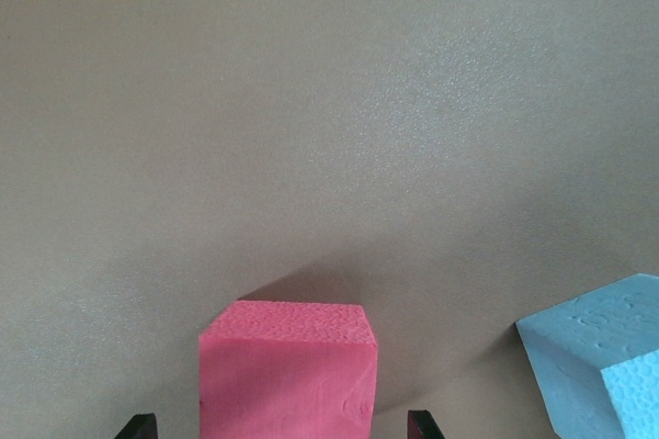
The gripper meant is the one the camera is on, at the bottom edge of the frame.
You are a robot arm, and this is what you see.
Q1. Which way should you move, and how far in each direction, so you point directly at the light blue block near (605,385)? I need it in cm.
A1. Right: 10.9 centimetres, up: 2.2 centimetres

